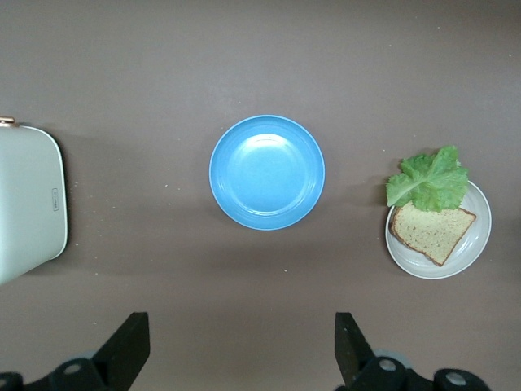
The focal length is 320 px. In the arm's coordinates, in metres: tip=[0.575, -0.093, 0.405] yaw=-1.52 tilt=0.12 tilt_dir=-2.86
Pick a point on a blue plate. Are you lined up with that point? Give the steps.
Blue plate: pixel (266, 162)
Where the gripper would land: (251, 188)
Error right in the image ≈ 0.028 m
Error up in the image ≈ 0.046 m
Image right, in the arm's axes = (cos(yaw), sin(yaw)) = (cos(-1.52), sin(-1.52)) = (0.051, -0.999)
Image up, in the arm's axes = (-sin(yaw), cos(yaw)) = (0.999, 0.051)
Move = error right × image right + error up × image up = 0.028 × (0.051, -0.999) + 0.046 × (0.999, 0.051) = (0.047, -0.026) m
New position = tip + move = (0.575, -0.093) + (0.047, -0.026) = (0.622, -0.119) m
Length of the move = √(0.047² + (-0.026)²) = 0.054 m
Lined up (within 0.02 m)? 0.054 ≥ 0.02, so no
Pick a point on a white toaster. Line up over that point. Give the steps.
White toaster: pixel (33, 203)
Where the gripper would land: (251, 188)
Error right in the image ≈ -0.322 m
Error up in the image ≈ 0.002 m
Image right, in the arm's axes = (cos(yaw), sin(yaw)) = (cos(-1.52), sin(-1.52)) = (0.051, -0.999)
Image up, in the arm's axes = (-sin(yaw), cos(yaw)) = (0.999, 0.051)
Move = error right × image right + error up × image up = -0.322 × (0.051, -0.999) + 0.002 × (0.999, 0.051) = (-0.014, 0.322) m
New position = tip + move = (0.575, -0.093) + (-0.014, 0.322) = (0.561, 0.229) m
Length of the move = √((-0.014)² + 0.322²) = 0.322 m
Lined up before the move (within 0.02 m)? 0.322 ≥ 0.02, so no
